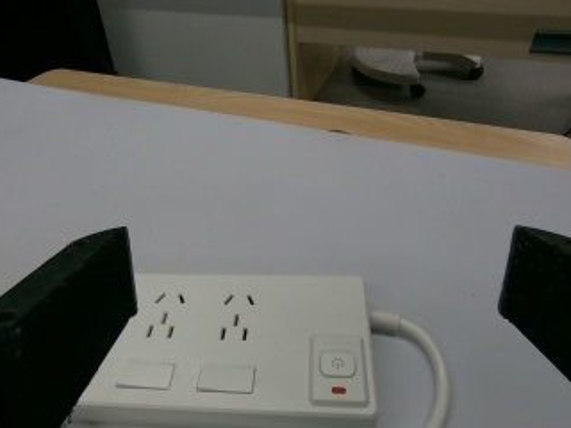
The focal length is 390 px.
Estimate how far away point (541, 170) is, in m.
0.351
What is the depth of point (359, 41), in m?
1.369
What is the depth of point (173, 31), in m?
1.485
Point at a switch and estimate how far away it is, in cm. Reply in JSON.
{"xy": [143, 375], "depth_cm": 20.7}
